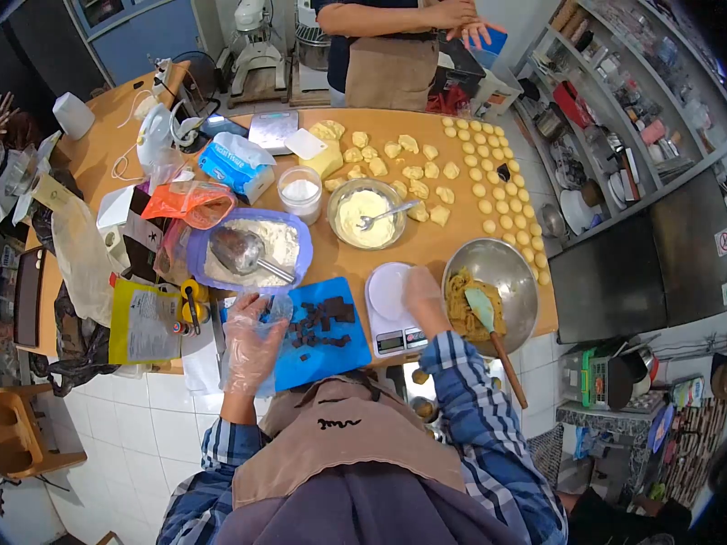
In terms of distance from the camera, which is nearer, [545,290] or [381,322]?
[381,322]

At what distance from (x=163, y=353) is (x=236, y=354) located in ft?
0.89

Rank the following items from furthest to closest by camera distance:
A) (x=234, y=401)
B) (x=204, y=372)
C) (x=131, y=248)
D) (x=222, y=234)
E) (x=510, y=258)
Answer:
1. (x=510, y=258)
2. (x=222, y=234)
3. (x=204, y=372)
4. (x=131, y=248)
5. (x=234, y=401)

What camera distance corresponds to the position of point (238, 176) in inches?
21.97

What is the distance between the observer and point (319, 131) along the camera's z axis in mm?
677

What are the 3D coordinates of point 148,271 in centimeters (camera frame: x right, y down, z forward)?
(-43.2, -0.2, 44.2)

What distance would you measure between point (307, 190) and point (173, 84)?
80.5cm

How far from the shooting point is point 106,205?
0.49 meters

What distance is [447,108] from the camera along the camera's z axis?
1676 mm

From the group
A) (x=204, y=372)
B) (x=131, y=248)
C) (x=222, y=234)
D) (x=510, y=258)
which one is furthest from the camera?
(x=510, y=258)

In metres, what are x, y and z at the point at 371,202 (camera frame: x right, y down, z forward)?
(0.020, -0.165, 0.645)

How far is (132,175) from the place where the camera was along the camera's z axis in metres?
0.59

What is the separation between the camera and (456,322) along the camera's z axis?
60.8 cm

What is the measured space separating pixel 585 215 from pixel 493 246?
151.8 cm

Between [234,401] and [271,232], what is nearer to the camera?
[234,401]

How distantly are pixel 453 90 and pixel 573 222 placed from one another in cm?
118.6

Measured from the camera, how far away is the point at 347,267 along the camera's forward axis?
24.73 inches

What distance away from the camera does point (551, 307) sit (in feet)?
2.27

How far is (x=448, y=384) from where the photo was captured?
1.250ft

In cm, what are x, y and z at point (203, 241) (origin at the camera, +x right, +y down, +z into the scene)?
(-34.9, -6.9, 53.7)

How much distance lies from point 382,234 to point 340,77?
516 millimetres

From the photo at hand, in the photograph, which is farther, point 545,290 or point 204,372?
point 545,290

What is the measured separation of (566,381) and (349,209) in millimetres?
1714
